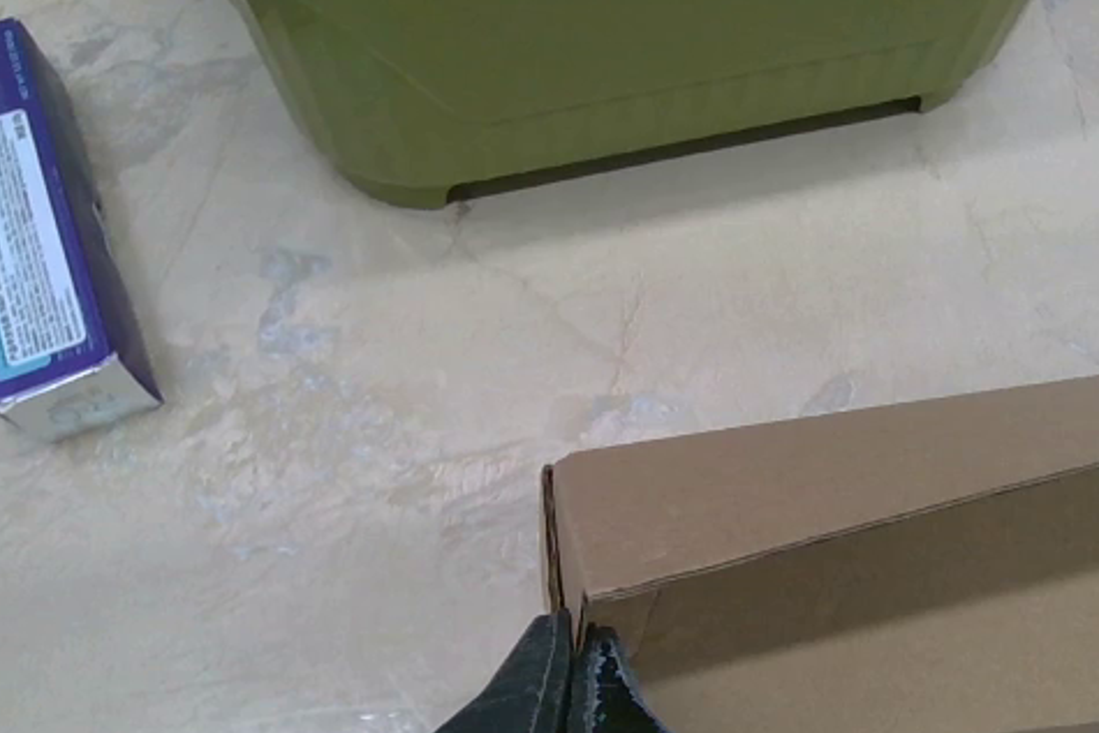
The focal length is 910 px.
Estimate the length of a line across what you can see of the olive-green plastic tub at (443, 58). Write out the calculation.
Actual size: about 30.4 cm
Edge pixels: (271, 68), (975, 68)
Size in pixels = 975 - 271 = 704 px
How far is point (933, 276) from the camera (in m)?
0.41
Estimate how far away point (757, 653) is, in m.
0.17
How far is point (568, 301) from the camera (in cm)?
39.8
